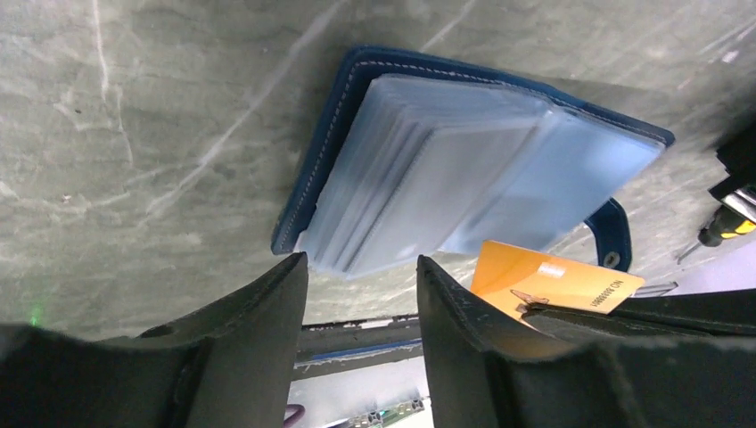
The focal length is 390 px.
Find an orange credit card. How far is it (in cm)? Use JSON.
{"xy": [553, 277], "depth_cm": 14.7}
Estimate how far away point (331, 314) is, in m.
0.271
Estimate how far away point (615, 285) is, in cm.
14.1
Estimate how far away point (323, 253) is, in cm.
15.8
